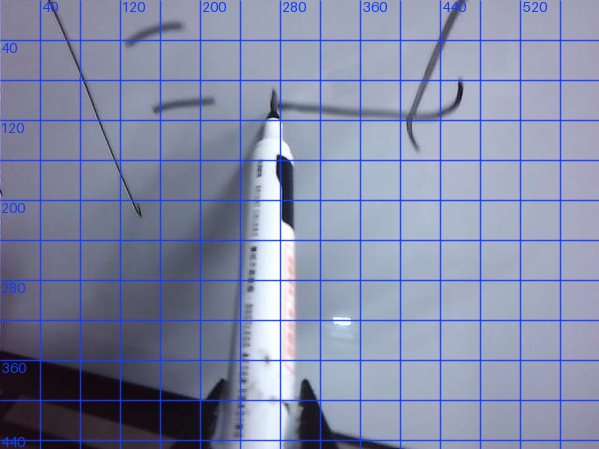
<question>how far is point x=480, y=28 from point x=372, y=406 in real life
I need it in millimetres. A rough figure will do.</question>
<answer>265</answer>
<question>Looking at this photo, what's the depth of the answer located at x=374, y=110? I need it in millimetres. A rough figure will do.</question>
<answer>150</answer>
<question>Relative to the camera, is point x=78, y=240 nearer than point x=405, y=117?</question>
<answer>no</answer>
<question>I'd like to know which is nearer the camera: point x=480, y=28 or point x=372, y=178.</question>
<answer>point x=480, y=28</answer>
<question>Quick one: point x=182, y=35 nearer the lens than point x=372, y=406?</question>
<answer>yes</answer>
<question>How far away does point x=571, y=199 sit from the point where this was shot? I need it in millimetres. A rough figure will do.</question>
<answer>154</answer>
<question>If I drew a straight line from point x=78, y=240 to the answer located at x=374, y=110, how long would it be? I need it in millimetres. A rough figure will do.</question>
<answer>205</answer>
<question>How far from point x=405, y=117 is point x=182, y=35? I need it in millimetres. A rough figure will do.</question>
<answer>84</answer>
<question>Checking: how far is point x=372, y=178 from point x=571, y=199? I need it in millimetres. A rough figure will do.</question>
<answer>71</answer>
